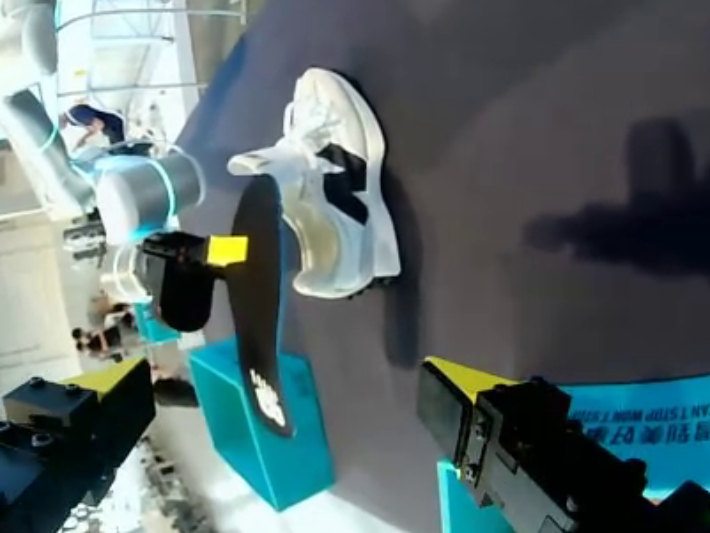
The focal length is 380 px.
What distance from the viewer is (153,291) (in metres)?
0.380

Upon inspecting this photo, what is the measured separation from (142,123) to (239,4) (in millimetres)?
2521

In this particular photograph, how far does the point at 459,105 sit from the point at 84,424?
1.259 feet

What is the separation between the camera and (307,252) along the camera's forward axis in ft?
1.482

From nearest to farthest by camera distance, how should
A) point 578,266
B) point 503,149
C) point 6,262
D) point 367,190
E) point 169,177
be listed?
point 578,266, point 503,149, point 367,190, point 169,177, point 6,262

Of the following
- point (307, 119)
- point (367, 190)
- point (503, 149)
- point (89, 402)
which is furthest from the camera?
point (367, 190)

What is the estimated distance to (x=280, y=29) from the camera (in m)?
0.525

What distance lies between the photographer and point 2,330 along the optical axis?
453.3 cm

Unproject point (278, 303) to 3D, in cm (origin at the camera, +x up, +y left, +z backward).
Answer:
(-3.0, 6.0, -29.3)

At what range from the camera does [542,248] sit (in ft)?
1.046

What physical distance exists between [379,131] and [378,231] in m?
0.118

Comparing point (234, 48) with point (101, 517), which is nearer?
point (234, 48)

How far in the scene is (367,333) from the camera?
533mm

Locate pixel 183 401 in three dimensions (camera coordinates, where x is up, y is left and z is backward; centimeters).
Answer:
(-154.7, 182.0, -365.1)

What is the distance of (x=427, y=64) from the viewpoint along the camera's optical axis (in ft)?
1.170

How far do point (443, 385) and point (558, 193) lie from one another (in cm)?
26.6

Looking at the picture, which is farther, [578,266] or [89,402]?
[578,266]

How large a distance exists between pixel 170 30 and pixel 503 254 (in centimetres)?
353.1

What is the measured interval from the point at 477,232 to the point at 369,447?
0.410 metres

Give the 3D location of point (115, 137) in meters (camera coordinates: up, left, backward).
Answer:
(1.190, 2.219, -2.840)

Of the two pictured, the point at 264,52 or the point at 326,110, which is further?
the point at 264,52

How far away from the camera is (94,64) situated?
265.5 cm

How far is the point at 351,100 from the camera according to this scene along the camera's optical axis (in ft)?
1.364
